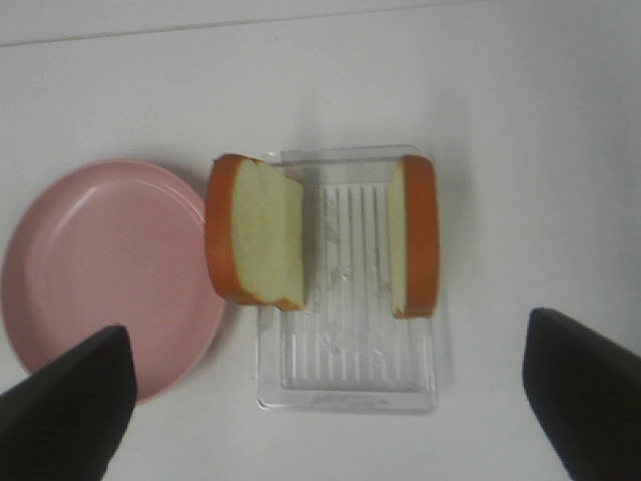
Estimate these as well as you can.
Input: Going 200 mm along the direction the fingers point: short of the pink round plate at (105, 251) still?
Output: yep
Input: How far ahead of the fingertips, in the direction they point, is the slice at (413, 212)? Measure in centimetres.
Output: 18.2 cm
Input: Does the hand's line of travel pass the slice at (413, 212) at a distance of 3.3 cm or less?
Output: nope
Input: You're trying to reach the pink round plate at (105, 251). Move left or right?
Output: left
